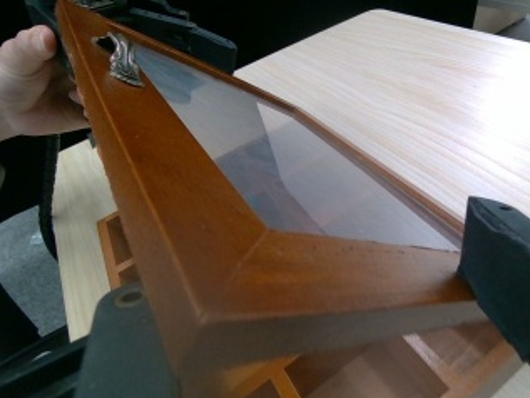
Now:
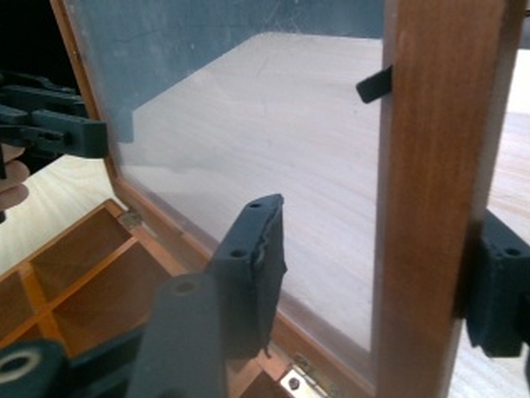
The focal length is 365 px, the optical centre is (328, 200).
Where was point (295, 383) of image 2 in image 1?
hidden
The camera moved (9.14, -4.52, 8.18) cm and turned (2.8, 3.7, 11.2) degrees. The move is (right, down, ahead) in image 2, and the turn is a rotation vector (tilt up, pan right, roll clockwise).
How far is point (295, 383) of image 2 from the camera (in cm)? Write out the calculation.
In image 1: hidden, so can't triangulate
Estimated depth ≈ 14.1 cm
